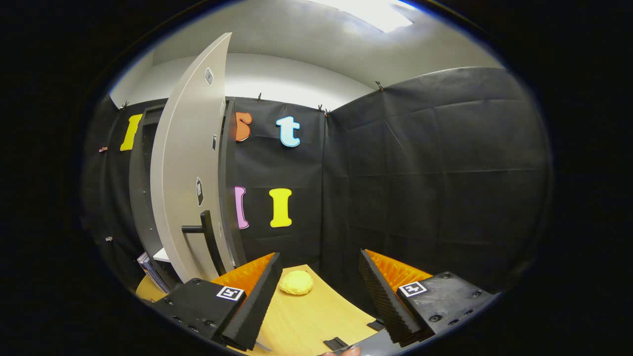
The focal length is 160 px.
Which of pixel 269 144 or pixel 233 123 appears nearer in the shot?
pixel 233 123

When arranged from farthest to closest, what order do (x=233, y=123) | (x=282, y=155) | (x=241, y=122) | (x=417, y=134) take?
(x=282, y=155)
(x=241, y=122)
(x=417, y=134)
(x=233, y=123)

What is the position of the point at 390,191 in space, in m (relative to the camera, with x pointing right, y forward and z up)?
(0.371, 0.735, -0.056)

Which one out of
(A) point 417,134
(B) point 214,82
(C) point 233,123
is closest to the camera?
(B) point 214,82

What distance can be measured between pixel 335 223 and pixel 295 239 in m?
0.34

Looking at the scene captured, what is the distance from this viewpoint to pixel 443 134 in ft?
1.60

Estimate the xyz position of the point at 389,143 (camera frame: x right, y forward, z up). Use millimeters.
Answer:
(374, 732, 226)

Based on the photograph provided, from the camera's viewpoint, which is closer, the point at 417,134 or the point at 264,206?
the point at 417,134

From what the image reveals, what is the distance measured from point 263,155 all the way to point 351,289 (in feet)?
4.29

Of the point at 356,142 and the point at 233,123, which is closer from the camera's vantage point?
the point at 233,123

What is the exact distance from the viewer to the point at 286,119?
109.7 centimetres

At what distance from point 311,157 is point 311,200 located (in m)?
0.38

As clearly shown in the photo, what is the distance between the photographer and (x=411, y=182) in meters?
0.64

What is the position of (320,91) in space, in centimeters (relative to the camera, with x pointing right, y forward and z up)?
(3.4, 137.7, 104.7)

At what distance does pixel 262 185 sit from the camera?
3.318ft

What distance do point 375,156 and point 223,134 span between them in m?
0.74

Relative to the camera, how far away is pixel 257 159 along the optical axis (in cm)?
98.7

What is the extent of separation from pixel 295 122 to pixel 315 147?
0.28 meters

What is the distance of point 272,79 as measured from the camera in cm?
108.1

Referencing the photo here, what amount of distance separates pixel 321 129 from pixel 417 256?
1235 mm

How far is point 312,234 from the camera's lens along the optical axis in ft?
4.00

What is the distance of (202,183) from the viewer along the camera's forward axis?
235 millimetres

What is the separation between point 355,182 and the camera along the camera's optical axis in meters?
0.96
